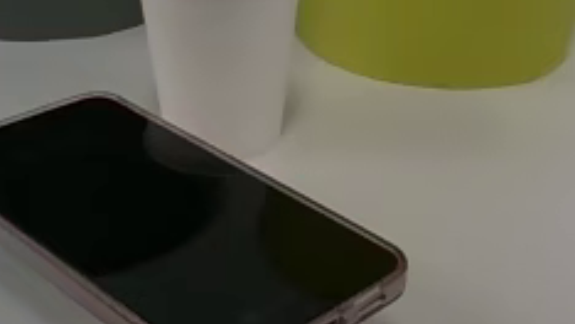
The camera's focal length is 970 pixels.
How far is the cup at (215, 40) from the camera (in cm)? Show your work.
Real size ≈ 6.1 cm
Endpoints: (145, 31), (294, 51)
Apparent size = √((294 − 145)² + (51 − 31)²) = 150 px
Distance from the camera = focal length × real size / apparent size = 970 × 6.1 / 150 = 39.4 cm
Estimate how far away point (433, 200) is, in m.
0.40
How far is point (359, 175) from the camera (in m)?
0.41
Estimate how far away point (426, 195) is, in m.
0.41
